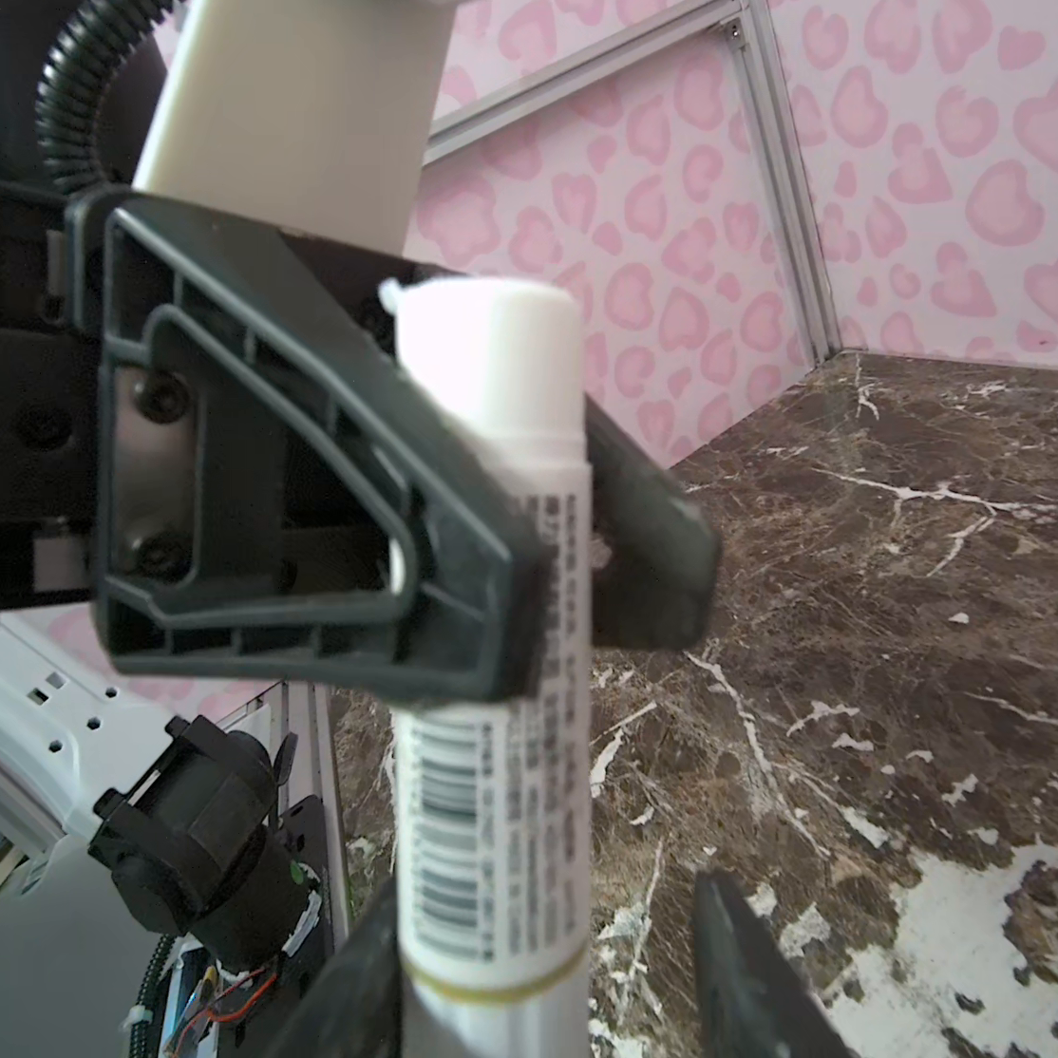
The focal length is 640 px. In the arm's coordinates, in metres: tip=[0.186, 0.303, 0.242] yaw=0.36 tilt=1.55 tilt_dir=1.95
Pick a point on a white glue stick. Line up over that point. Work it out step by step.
White glue stick: pixel (491, 798)
Going straight down, the gripper lands at: (545, 858)
Gap right in the picture ≈ 0.006 m, after correcting for the viewing angle (in raw pixels, the point is left of the landing spot)
Gap up in the picture ≈ -0.011 m, after correcting for the viewing angle (in raw pixels, the point is above the landing spot)
Picture right, in the arm's axes = (cos(yaw), sin(yaw)) = (cos(0.36), sin(0.36)) = (0.936, 0.352)
Picture up, in the arm's axes = (-sin(yaw), cos(yaw)) = (-0.352, 0.936)
Move = gap right × picture right + gap up × picture up = 0.006 × (0.936, 0.352) + (-0.011) × (-0.352, 0.936) = (0.009, -0.008) m
New position = tip + move = (0.186, 0.303) + (0.009, -0.008) = (0.195, 0.295) m
Distance to move = √(0.009² + (-0.008)²) = 0.012 m
Lined up to begin with (within 0.02 m)? 0.012 < 0.02, so yes
